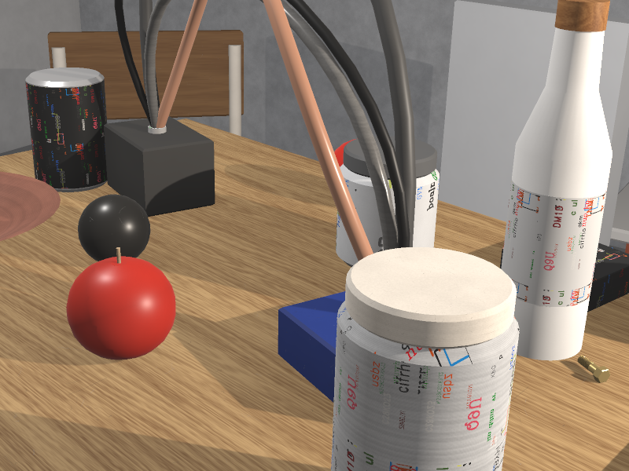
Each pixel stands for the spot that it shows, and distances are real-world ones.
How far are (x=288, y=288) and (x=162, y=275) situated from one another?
0.445ft

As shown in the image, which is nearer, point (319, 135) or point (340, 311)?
point (340, 311)

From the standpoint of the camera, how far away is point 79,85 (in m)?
0.831

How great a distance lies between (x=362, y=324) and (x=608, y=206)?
62.45 inches

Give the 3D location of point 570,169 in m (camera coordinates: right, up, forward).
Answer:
(0.156, 0.040, 0.538)

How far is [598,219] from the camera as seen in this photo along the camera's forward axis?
0.561m

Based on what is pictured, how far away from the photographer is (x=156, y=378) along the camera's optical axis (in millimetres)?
555

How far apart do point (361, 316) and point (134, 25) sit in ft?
12.508

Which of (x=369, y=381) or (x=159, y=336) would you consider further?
(x=159, y=336)

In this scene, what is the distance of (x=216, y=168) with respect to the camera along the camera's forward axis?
3.120 feet

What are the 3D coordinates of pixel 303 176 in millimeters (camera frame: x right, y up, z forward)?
(-11, 63, 934)

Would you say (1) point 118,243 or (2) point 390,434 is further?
(1) point 118,243

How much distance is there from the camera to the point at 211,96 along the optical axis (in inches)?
78.93

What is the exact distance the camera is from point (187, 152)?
0.810m

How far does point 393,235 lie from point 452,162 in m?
1.545

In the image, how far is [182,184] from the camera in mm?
818

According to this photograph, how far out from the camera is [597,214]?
558 mm

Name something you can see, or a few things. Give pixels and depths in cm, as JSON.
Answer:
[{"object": "bottle", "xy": [560, 190], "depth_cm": 54.3}, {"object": "jar", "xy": [424, 363], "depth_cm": 34.9}]
